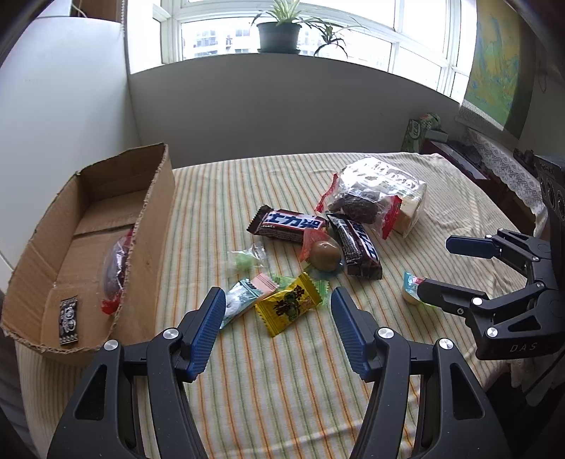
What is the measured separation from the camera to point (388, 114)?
0.731 metres

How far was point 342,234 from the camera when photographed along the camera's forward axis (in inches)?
7.85

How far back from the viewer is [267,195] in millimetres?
263

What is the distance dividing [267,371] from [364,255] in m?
0.122

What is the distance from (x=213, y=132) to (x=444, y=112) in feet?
3.650

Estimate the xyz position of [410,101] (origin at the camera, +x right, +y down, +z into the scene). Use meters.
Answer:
(0.580, -0.585, 0.692)

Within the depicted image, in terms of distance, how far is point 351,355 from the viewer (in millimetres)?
72

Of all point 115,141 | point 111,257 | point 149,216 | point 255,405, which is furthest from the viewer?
point 115,141

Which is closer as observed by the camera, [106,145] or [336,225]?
[336,225]

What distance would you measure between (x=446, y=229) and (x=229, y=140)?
681 millimetres

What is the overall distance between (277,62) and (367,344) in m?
0.744

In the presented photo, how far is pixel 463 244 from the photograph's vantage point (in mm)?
153

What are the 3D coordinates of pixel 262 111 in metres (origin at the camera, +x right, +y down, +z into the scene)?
(-0.052, -0.412, 0.639)

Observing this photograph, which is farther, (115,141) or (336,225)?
(115,141)

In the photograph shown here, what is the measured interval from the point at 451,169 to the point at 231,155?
68.5 centimetres

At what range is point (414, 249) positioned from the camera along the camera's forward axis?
212mm

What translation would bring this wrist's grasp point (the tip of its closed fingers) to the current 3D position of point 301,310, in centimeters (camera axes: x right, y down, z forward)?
(1.7, 2.1, 2.3)

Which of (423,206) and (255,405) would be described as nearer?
(255,405)

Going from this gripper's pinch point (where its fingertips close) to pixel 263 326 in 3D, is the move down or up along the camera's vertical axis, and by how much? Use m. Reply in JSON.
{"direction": "down", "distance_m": 0.033}

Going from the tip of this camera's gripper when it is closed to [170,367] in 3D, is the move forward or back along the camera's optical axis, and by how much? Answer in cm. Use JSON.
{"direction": "back", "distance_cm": 7.4}

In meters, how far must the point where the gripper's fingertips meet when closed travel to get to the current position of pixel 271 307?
0.028

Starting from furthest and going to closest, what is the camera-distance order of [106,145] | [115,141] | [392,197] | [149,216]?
1. [115,141]
2. [106,145]
3. [392,197]
4. [149,216]

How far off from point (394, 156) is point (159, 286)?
1.470 ft

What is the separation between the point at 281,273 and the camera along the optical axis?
0.187m

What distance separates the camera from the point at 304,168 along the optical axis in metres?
0.311

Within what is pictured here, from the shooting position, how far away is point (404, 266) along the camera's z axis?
0.193 m

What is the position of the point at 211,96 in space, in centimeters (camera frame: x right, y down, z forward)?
(-21.0, -43.5, 56.1)
